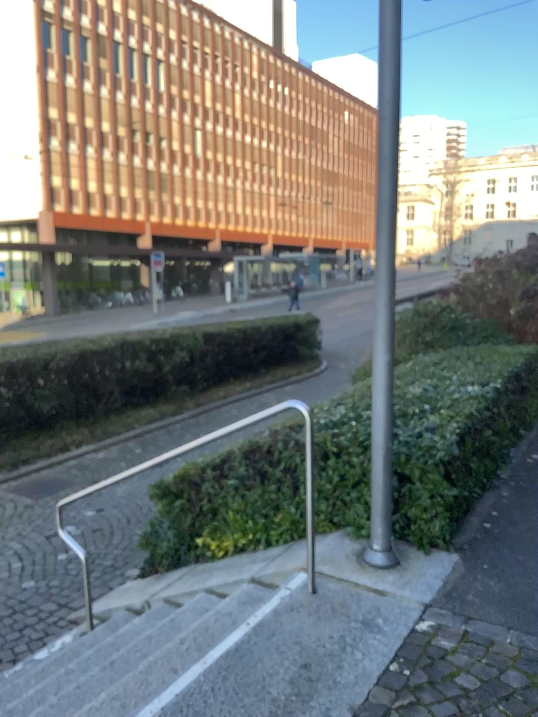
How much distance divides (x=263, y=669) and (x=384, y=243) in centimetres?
211

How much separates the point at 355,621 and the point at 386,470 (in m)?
0.85

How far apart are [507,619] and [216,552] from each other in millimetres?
2149

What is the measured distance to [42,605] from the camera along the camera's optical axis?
4.53 meters

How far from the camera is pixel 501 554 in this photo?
3.42 m

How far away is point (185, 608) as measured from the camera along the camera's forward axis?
3.48 m

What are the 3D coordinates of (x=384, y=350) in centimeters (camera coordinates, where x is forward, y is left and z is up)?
(331, -64, 0)

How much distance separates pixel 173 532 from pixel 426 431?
2085mm

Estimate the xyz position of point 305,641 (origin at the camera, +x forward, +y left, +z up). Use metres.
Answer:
(2.64, -0.16, -1.27)

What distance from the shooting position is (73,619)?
450 cm

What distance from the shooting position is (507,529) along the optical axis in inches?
148

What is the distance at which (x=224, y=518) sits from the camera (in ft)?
14.1

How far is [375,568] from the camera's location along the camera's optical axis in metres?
3.30

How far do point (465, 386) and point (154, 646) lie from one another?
3.06 m

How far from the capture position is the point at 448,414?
4.20m

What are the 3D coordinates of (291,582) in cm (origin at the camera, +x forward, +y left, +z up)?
(309, -12, -119)

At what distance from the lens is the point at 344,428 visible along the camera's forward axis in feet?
13.0

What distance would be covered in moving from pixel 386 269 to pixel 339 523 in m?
1.64
